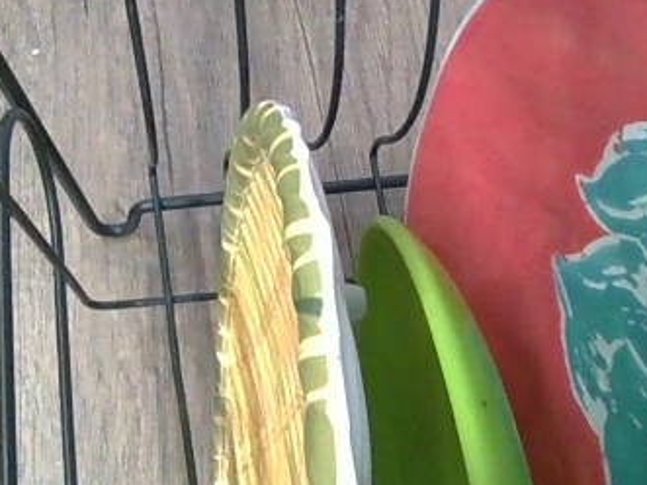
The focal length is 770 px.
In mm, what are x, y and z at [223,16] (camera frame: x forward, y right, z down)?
(323, -42, -94)

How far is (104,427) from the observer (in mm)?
258

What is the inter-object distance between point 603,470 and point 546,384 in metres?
0.030

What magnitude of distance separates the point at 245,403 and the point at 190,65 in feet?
0.592

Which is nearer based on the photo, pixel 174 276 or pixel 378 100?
pixel 174 276

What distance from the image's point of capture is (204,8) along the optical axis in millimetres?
323

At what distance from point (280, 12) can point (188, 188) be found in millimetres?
91

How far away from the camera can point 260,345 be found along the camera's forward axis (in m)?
0.162

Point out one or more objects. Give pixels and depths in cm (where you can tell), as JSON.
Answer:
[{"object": "orange gridded plate", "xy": [272, 372]}, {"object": "lime-green plate", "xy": [458, 431], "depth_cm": 12.8}]

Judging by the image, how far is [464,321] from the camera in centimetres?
14.3

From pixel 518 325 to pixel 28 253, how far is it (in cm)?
17.5

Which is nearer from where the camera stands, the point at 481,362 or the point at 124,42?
the point at 481,362

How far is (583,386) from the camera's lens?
0.631 feet

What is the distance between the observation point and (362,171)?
0.305 meters

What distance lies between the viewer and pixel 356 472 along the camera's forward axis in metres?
0.087

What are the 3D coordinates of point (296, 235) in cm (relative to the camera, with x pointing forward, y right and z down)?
(10.7, -0.4, -0.1)

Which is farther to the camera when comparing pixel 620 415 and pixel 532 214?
pixel 532 214

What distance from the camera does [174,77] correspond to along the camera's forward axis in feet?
1.015
